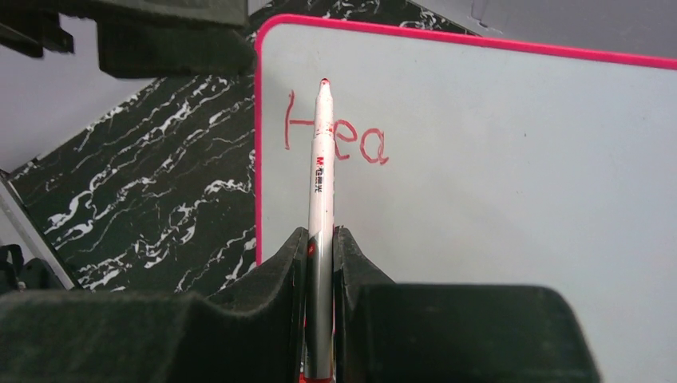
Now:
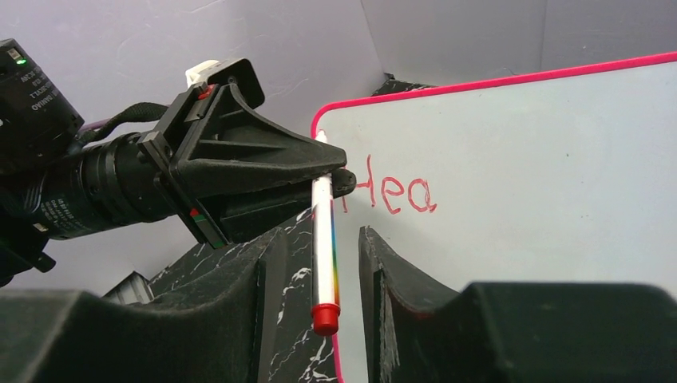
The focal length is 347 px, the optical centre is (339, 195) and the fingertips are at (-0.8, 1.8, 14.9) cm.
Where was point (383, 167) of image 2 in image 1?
[338, 108]
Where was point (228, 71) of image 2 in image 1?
out of view
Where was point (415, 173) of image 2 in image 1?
[373, 122]
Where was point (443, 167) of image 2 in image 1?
[404, 122]
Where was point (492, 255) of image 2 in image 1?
[428, 216]
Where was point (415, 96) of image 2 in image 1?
[392, 34]
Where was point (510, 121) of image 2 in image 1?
[484, 88]
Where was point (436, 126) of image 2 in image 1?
[407, 75]
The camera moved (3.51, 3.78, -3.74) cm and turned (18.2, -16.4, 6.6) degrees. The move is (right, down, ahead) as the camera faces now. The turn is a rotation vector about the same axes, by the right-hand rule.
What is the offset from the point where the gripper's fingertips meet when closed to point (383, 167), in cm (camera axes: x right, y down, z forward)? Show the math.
In image 1: (338, 108)
Lens distortion: small
With the camera's turn undone = (338, 108) rotated by (-18.2, 16.4, -6.6) degrees = (435, 214)
Parallax in x = 435 - 383 = 52 px
Pixels from centre = 435 - 339 = 96 px
Depth = (focal length * move right - pixels from centre * move ahead) / parallax = (347 * 3.51 - 96 * (-3.74)) / 52 = (1217.97 - (-359.04)) / 52 = 1577.01 / 52 = 30.3 cm
Right of the camera = (x - centre x) * depth / focal length = (383 - 339) * 30.3 / 347 = 3.8 cm
Down from the camera = (y - centre y) * depth / focal length = (167 - 195) * 30.3 / 347 = -2.4 cm
Offset = (right, down, depth) - fingertips = (3.8, -2.4, 30.3) - (-0.8, 1.8, 14.9) = (4.6, -4.2, 15.4) cm
Between the fingers? no
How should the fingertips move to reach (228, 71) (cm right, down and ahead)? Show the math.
In image 1: out of view, so can't triangulate
Estimated depth ≈ 26.5 cm
Right of the camera = (x - centre x) * depth / focal length = (228 - 339) * 26.5 / 347 = -8.5 cm
Down from the camera = (y - centre y) * depth / focal length = (71 - 195) * 26.5 / 347 = -9.5 cm
Offset = (right, down, depth) - fingertips = (-8.5, -9.5, 26.5) - (-0.8, 1.8, 14.9) = (-7.7, -11.3, 11.6) cm
Between the fingers? no
